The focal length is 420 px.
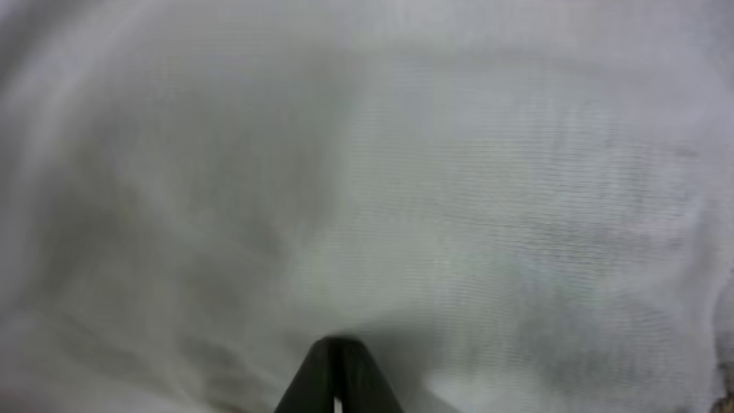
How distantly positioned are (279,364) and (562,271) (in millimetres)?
66

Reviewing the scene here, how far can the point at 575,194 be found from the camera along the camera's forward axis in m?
0.08

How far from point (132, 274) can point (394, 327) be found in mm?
65

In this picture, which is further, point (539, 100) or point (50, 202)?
point (50, 202)

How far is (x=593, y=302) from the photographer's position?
8.0 cm

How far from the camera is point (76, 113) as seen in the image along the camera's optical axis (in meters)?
0.09

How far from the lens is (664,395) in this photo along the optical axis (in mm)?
83

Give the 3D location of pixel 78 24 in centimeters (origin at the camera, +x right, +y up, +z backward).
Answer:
(-6.2, 3.9, -8.6)

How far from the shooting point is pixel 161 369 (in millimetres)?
108

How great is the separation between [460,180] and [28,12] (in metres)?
0.10

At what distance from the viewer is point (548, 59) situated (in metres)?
0.07

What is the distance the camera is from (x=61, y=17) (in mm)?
87

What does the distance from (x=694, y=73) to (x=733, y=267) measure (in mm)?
33

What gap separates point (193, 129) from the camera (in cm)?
8.6

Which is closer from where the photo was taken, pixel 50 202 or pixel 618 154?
pixel 618 154

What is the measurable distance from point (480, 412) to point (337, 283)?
42 millimetres

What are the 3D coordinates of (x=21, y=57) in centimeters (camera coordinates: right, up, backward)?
(-7.8, 3.4, -9.1)

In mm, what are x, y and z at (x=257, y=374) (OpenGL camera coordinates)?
(-27, -41, -102)

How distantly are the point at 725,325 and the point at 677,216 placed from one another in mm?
21

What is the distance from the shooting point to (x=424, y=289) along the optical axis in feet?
0.28

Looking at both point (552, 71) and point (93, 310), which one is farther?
point (93, 310)
